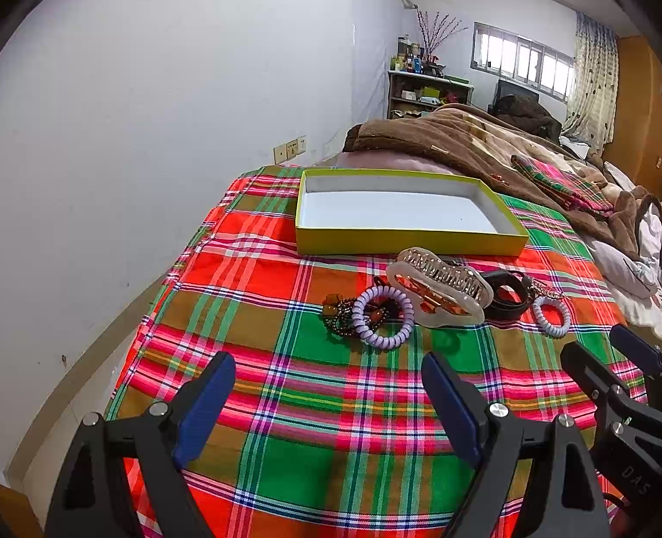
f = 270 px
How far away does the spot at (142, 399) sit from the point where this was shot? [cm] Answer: 15.0 cm
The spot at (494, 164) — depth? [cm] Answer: 59.0 cm
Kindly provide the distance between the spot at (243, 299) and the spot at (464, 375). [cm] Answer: 19.7 cm
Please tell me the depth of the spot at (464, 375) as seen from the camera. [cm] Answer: 17.4 cm
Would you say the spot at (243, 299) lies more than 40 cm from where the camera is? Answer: No
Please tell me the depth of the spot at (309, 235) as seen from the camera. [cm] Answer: 25.4 cm
